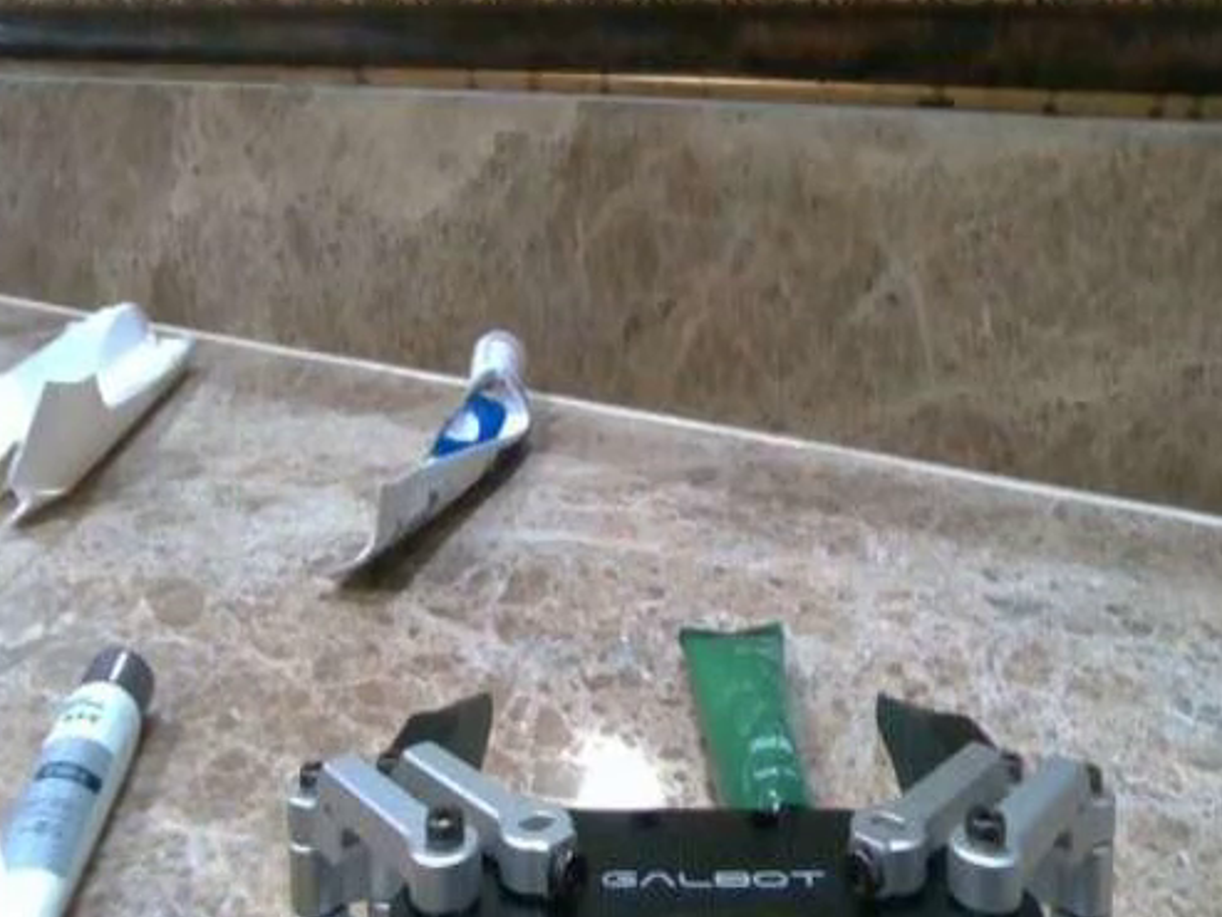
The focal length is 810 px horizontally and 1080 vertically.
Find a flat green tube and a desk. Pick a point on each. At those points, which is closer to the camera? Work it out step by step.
Flat green tube: pixel (739, 715), depth ~ 25.2 cm
Desk: pixel (1134, 667), depth ~ 28.2 cm
Depths: 25.2 < 28.2
Closer to the camera: flat green tube
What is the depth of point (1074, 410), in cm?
35.3
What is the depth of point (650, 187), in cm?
39.4
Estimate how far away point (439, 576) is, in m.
0.332
